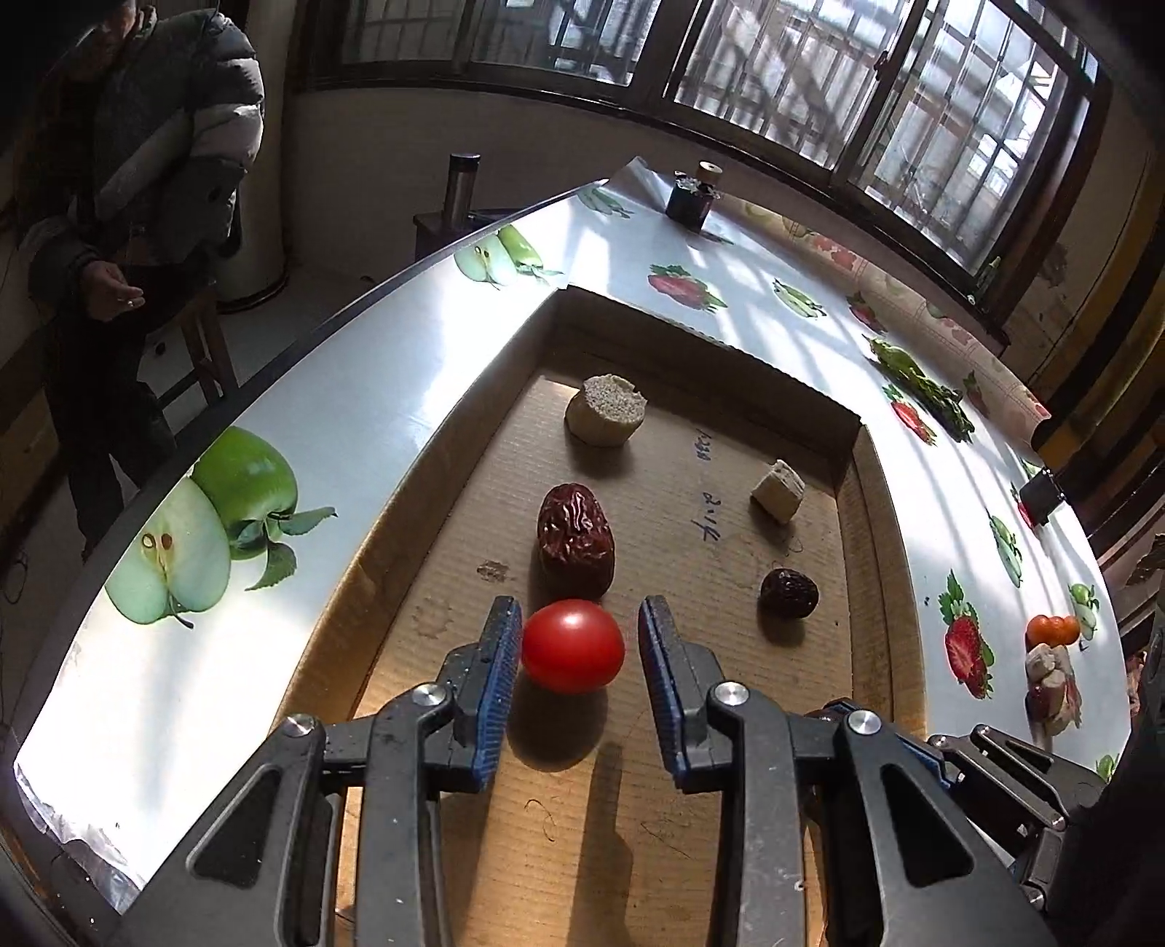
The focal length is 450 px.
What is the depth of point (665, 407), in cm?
24.0
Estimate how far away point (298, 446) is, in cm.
15.5
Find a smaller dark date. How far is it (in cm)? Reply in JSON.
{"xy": [788, 594], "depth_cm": 16.6}
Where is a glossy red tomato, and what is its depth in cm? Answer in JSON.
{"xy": [574, 645], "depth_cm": 11.6}
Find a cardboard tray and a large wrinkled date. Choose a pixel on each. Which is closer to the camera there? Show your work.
Cardboard tray: at (867, 474), depth ≈ 22.0 cm
Large wrinkled date: at (576, 541), depth ≈ 14.8 cm
Compare the depths: 14.8 < 22.0
Answer: large wrinkled date
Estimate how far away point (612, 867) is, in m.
0.10
